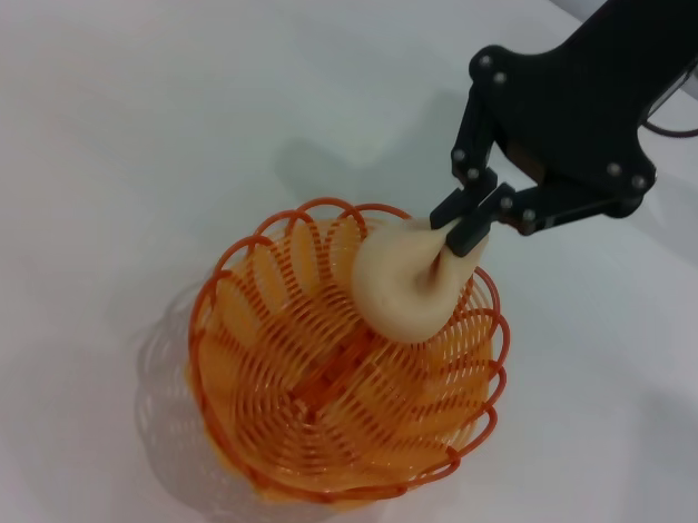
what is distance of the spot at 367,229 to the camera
35.8 cm
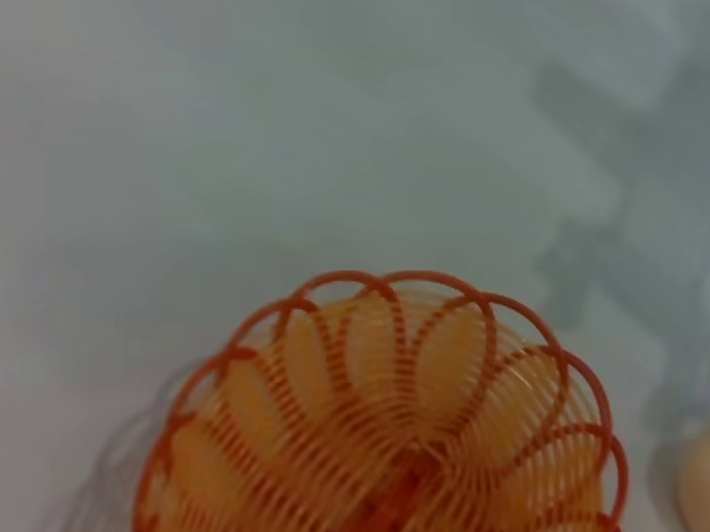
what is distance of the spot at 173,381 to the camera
36.1 cm
